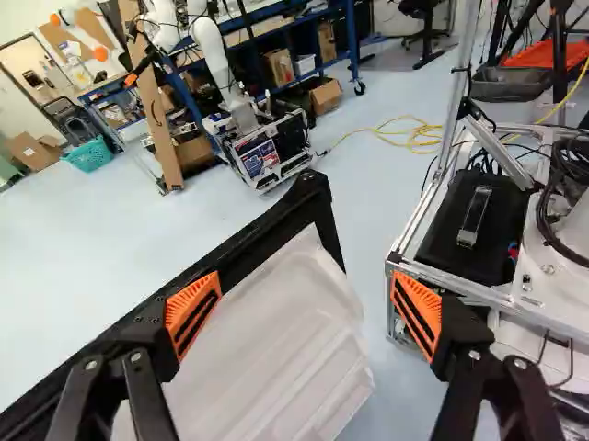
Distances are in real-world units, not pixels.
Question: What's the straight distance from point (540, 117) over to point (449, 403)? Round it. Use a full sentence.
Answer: The vector from point (540, 117) to point (449, 403) has a length of 1.7 metres.

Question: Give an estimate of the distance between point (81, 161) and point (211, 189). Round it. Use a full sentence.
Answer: Measured point to point, point (81, 161) and point (211, 189) are 2.7 metres apart.

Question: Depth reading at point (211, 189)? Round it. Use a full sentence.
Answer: Along the camera's viewing axis, point (211, 189) is 1.9 metres out.

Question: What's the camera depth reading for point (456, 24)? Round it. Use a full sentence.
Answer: Point (456, 24) sits 3.1 metres from the camera.

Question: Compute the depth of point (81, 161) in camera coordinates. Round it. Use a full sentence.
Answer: Relative to the camera, point (81, 161) sits at a depth of 3.1 metres.

